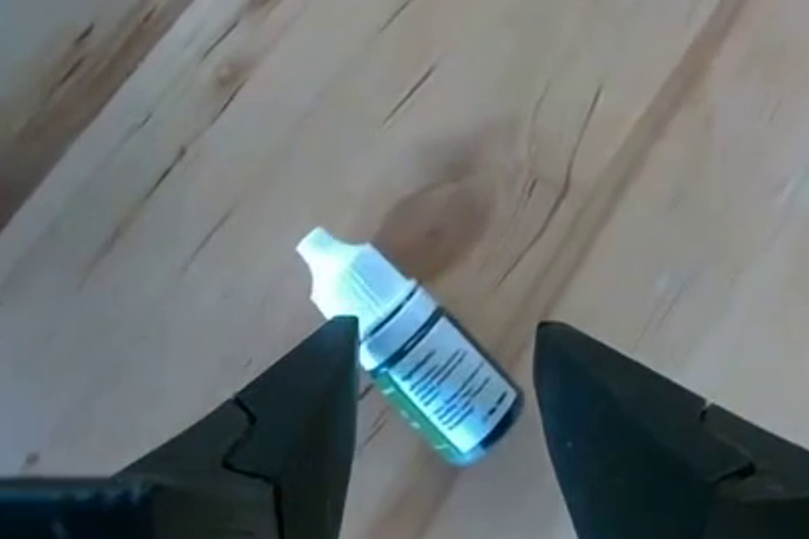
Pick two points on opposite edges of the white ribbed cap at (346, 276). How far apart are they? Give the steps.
Real size ≈ 1.5 cm
Edge pixels: (318, 310), (372, 247)
Apparent size = √((372 − 318)² + (310 − 247)²) = 83 px
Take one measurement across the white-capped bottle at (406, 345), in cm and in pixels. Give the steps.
Real size ≈ 5.2 cm
Edge pixels: (301, 240), (498, 437)
Apparent size = √((498 − 301)² + (437 − 240)²) = 279 px
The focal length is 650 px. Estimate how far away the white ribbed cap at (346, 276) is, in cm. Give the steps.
Depth = focal length × real size ÷ apparent size = 650 × 1.5 ÷ 83 = 11.7 cm
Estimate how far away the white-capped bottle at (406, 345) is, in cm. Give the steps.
Depth = focal length × real size ÷ apparent size = 650 × 5.2 ÷ 279 = 12.1 cm
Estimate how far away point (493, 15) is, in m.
0.137
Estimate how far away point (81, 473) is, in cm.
11.8
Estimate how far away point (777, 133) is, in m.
0.143
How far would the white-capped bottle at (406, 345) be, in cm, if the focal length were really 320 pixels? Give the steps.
Depth = focal length × real size ÷ apparent size = 320 × 5.2 ÷ 279 = 6.0 cm
